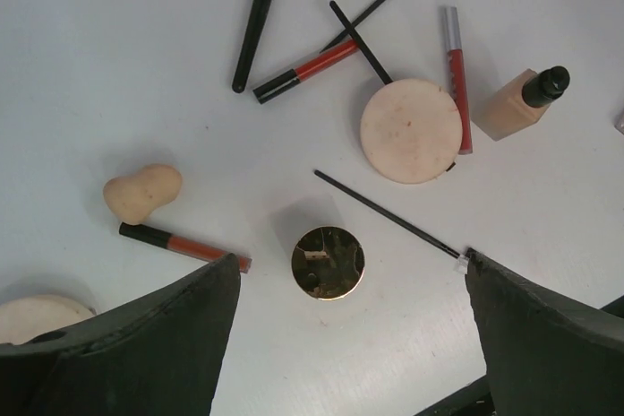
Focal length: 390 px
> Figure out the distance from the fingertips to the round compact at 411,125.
20.4 cm
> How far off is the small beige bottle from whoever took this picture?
29.1 cm
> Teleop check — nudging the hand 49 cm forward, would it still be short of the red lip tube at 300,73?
nope
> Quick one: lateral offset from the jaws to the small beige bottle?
right by 12.4 cm
